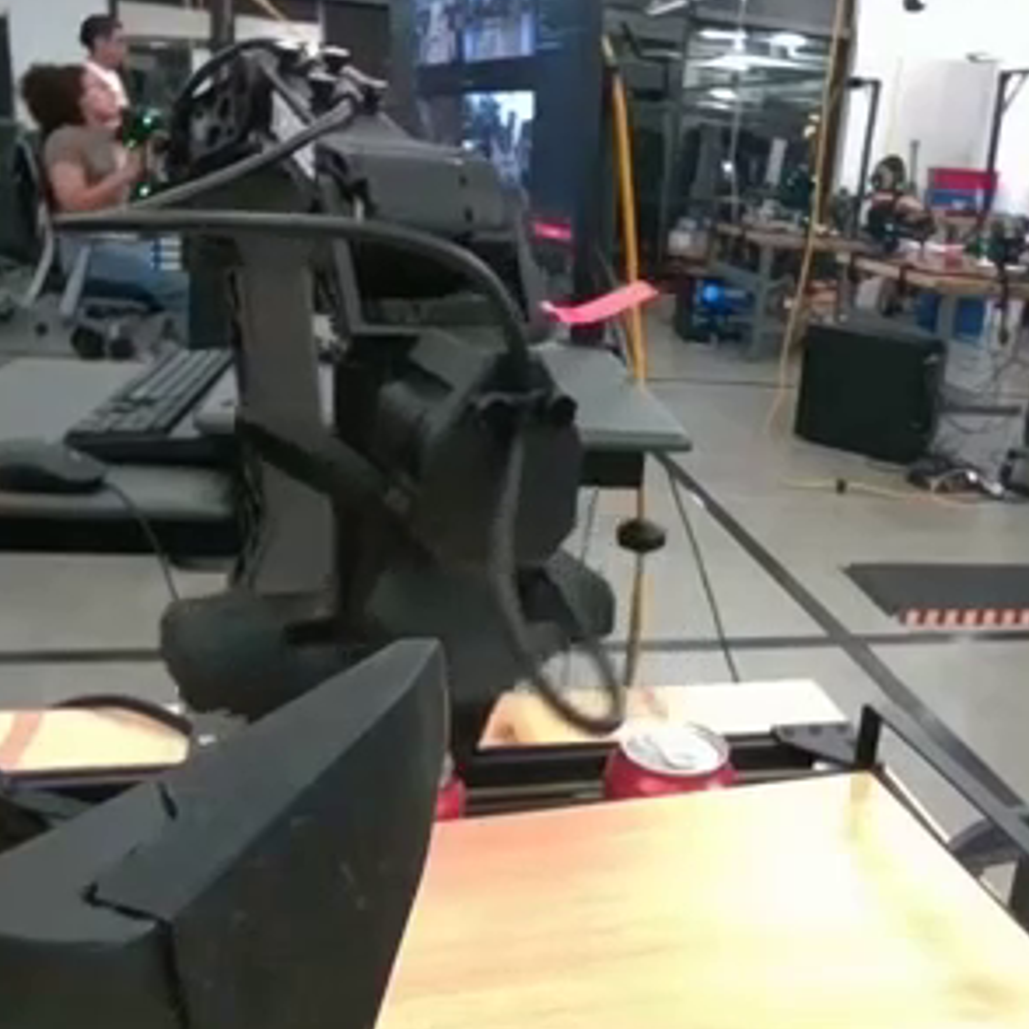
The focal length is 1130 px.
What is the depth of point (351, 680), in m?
0.095
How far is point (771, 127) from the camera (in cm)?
536.4
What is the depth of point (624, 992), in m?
0.357
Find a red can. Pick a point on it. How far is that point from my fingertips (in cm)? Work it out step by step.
Where the fingertips would meet: pixel (780, 673), depth ≈ 10.9 cm
Red can: pixel (670, 754), depth ≈ 52.9 cm
Forward = object depth − fingertip depth = 52.9 − 10.9 = 42.0 cm
Right of the fingertips ≈ -1.1 cm
Down from the fingertips ≈ 10.9 cm
Straight-line distance = √(forward² + right² + down²) = √(42.0² + (-1.1)² + 10.9²) = 43.4 cm
